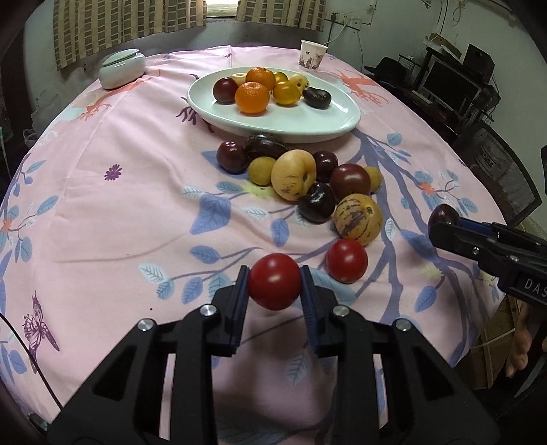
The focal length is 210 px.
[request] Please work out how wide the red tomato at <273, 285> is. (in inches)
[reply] I'd say 1.1 in.
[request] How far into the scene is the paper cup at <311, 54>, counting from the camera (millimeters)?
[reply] 417 mm or so.
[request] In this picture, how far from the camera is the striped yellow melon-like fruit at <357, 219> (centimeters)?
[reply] I'd estimate 14.9 cm.
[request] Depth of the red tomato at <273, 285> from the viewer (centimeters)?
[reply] Roughly 10.2 cm.
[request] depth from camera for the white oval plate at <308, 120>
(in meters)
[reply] I'd say 0.274 m.
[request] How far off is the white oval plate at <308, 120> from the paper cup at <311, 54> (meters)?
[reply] Somewhere around 0.318 m.
